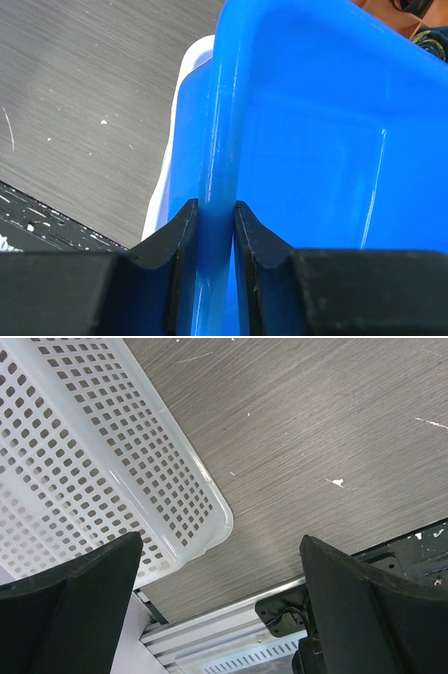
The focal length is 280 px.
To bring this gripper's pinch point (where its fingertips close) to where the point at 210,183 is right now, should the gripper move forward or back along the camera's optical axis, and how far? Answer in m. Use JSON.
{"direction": "back", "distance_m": 0.028}

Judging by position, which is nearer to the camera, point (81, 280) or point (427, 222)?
point (81, 280)

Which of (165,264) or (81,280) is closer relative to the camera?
(81,280)

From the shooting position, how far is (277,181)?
10.09 inches

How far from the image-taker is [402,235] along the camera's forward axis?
320mm

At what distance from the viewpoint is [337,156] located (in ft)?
0.942

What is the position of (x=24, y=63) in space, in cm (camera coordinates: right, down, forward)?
(-34.1, -18.8, 47.4)

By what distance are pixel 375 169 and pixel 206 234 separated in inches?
11.00

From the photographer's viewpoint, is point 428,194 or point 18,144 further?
point 18,144

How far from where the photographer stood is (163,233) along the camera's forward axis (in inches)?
3.69

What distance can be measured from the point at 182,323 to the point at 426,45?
518 mm

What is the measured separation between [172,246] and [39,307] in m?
0.052

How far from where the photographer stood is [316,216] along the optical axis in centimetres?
29.1

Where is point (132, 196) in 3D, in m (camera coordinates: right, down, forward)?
(-0.161, 0.047, 0.505)

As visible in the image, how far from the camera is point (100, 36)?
0.464m

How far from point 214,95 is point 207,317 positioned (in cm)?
9.9

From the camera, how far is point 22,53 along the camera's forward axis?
0.472m

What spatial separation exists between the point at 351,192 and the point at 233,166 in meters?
0.244

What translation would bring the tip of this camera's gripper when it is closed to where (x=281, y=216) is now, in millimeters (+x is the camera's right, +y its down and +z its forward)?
(62, 27, 120)

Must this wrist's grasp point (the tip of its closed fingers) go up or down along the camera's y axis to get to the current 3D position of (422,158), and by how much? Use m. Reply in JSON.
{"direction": "up", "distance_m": 0.032}

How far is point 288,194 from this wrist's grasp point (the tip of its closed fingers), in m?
0.135

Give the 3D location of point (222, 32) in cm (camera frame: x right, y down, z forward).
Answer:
(0.1, -5.8, 11.4)

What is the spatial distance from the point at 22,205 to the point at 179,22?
43.9 centimetres

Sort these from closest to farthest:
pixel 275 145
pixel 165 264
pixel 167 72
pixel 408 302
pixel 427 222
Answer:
pixel 408 302
pixel 165 264
pixel 275 145
pixel 427 222
pixel 167 72

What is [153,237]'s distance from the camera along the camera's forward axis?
90 mm

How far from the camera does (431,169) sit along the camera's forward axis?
1.014 ft

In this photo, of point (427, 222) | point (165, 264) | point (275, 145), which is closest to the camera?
point (165, 264)
